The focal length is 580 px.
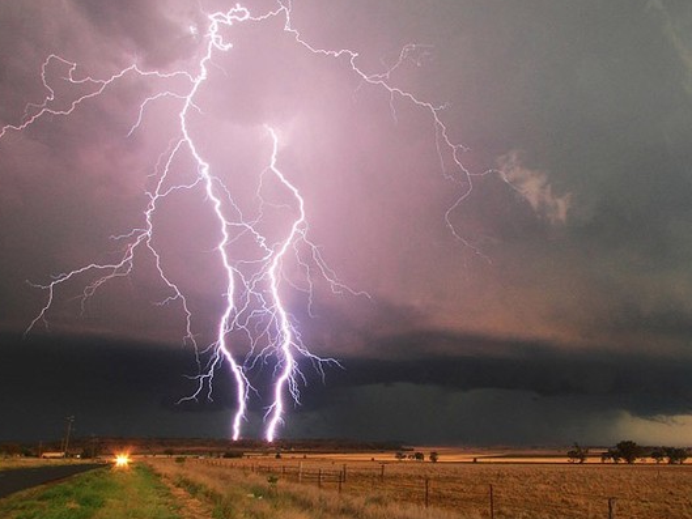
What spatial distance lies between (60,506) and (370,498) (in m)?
12.9

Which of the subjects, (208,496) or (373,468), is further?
(373,468)

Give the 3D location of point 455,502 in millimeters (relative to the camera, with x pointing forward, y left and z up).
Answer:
(27571, -5125, -11449)

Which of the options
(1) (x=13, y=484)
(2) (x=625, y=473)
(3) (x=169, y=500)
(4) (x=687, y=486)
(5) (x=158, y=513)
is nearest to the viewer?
(5) (x=158, y=513)

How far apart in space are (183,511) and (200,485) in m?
9.54

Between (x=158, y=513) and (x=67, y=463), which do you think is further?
(x=67, y=463)

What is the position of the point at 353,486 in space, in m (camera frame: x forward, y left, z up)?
(34.51, -0.43, -13.46)

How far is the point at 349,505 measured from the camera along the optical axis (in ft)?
66.8

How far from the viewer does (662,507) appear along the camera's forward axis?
1023 inches

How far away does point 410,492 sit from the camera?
32.7 m

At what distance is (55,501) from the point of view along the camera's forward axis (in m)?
16.9

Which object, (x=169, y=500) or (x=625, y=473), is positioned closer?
(x=169, y=500)

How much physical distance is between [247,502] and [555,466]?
70.7m

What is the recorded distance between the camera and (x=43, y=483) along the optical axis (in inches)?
1079

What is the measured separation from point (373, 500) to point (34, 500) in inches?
493

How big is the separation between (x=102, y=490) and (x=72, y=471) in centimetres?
2503

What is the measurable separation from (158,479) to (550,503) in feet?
69.8

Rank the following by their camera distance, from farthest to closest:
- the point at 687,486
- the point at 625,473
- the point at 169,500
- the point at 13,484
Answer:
1. the point at 625,473
2. the point at 687,486
3. the point at 13,484
4. the point at 169,500

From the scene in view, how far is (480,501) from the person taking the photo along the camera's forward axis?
93.0 feet

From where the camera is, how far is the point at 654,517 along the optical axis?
2281 cm

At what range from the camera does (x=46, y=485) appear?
25245 mm

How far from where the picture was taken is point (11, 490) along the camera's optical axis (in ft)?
71.1

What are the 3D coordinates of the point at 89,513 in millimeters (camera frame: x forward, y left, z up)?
(14595, 6447, -6386)
